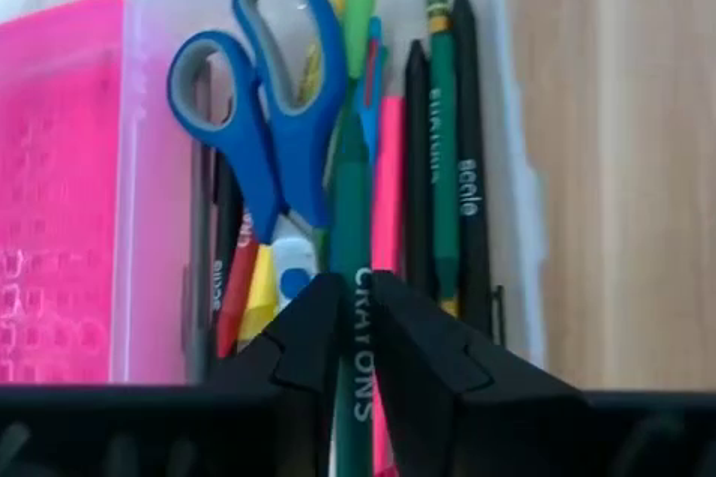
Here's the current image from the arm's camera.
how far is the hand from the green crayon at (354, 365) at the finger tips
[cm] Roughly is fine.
2 centimeters.

